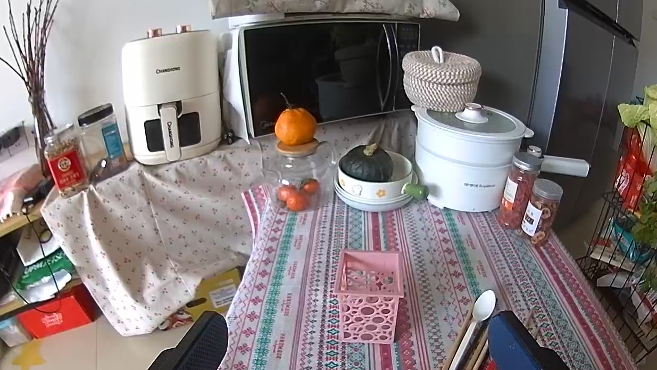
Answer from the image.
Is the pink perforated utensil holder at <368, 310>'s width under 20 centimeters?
Yes
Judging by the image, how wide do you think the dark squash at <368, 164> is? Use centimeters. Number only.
10.6
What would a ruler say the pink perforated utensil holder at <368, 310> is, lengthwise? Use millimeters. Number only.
120
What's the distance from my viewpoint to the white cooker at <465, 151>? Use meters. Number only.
0.573
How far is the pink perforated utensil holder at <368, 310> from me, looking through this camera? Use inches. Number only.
14.9
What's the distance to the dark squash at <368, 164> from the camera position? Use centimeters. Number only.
62.8
